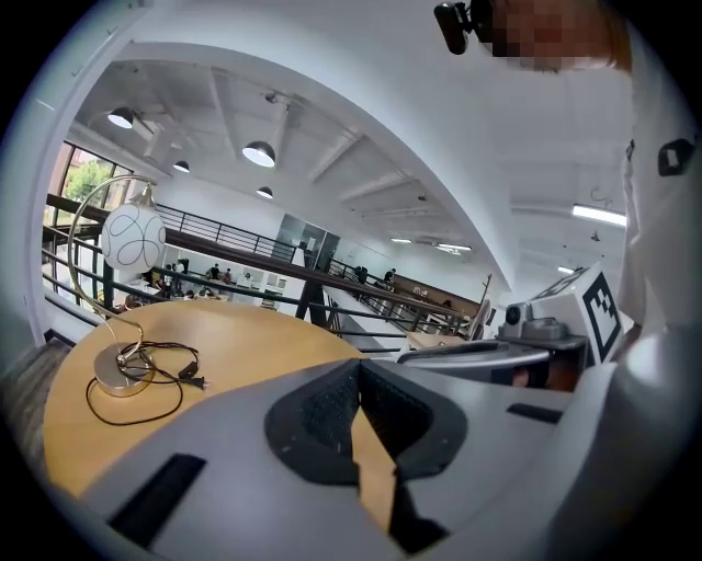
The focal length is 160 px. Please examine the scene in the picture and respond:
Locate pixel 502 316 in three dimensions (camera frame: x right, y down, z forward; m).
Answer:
(4.531, 1.112, 3.978)

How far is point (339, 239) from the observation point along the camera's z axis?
20.299ft

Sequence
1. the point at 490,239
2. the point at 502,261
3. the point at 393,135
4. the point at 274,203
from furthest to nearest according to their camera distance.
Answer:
1. the point at 274,203
2. the point at 502,261
3. the point at 490,239
4. the point at 393,135

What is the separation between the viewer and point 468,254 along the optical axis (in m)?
4.96

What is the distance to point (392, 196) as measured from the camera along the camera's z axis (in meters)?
4.18

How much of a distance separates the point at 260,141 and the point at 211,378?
8.832 feet

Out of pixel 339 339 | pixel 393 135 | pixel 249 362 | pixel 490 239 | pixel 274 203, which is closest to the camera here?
pixel 249 362

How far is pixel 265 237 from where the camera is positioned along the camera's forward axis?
5194mm

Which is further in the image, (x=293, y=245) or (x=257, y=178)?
(x=293, y=245)

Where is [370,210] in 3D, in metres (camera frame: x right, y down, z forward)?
(0.562, -2.399, 5.489)

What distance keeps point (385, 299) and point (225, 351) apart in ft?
4.03

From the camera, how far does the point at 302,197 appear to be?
5088mm

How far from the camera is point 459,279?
5107 millimetres

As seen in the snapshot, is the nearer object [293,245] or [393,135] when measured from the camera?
[393,135]

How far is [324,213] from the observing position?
5.61 meters

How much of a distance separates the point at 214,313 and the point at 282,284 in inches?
219.73

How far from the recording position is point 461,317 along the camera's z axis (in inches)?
96.02

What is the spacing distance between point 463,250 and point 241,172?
7384mm

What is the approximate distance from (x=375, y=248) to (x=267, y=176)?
451.6 cm

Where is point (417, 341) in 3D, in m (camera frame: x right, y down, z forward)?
(0.490, 0.479, 1.193)

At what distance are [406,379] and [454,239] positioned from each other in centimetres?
586.2

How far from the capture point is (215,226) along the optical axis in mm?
4239

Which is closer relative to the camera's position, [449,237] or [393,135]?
[393,135]
